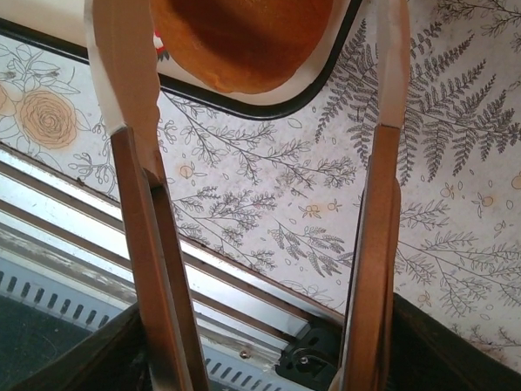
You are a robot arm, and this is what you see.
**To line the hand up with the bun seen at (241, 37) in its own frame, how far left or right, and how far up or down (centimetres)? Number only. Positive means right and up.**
[-1.2, 6.7]

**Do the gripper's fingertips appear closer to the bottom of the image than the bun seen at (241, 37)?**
yes

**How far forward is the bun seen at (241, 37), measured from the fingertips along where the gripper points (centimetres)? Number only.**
10.3

